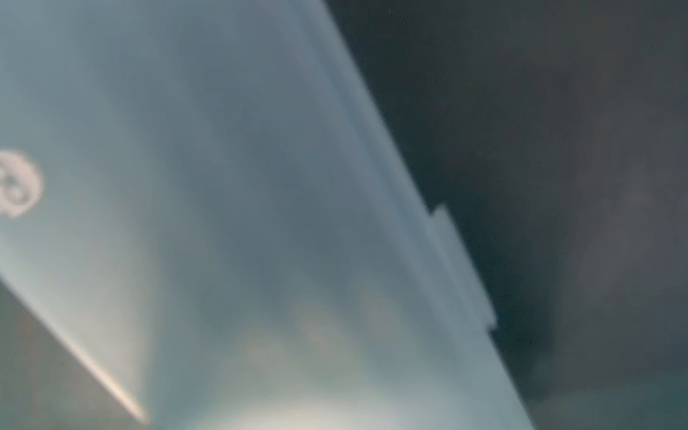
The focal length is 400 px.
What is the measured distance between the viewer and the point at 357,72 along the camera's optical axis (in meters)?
0.078

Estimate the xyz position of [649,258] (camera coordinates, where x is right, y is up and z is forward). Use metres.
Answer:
(0.069, -0.009, 0.088)

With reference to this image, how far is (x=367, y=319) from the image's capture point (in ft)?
0.297

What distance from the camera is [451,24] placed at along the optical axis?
0.076 meters

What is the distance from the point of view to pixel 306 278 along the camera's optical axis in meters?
0.088

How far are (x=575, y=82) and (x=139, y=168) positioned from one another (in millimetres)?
86

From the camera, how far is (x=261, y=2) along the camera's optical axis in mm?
74

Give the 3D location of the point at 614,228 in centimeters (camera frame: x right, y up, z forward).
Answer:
(5.9, -0.3, 8.6)

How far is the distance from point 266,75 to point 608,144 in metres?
0.069

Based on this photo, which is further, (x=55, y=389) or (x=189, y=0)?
(x=55, y=389)

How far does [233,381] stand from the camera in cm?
9.6

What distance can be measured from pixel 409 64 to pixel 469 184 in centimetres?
2.6

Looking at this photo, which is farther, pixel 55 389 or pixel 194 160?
pixel 55 389

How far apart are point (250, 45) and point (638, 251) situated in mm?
91

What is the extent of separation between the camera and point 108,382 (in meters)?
0.100

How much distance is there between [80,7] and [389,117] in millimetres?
57

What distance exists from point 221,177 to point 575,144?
0.071 meters

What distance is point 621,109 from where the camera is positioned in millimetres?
79

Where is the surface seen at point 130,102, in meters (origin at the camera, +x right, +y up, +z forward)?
(-0.040, 0.019, 0.078)

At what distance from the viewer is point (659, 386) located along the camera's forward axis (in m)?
0.098
